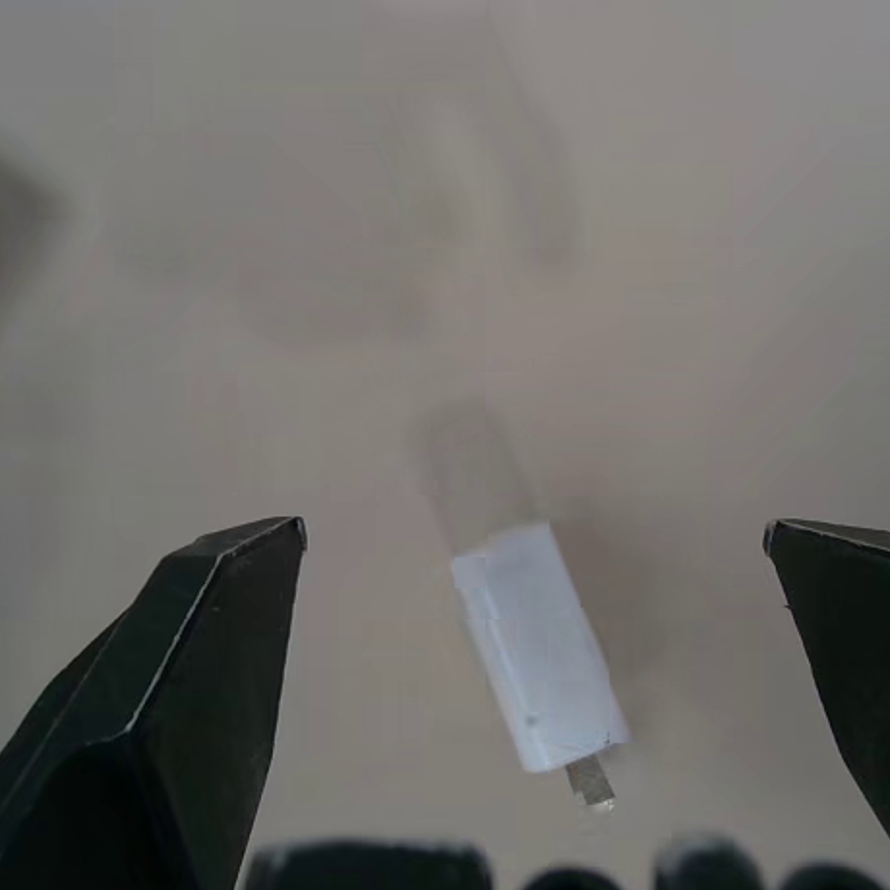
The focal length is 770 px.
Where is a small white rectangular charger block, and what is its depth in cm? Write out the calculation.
Pixel: (531, 629)
Endpoints: (486, 667), (589, 627)
Size in pixels = √((589 − 486)² + (667 − 627)²) = 110 px
Physical size ≈ 2.3 cm
Distance from the camera = focal length × physical size ÷ size in pixels = 770 × 2.3 ÷ 110 = 16.1 cm
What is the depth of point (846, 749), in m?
0.085
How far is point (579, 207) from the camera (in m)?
0.198
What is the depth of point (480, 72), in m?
0.198
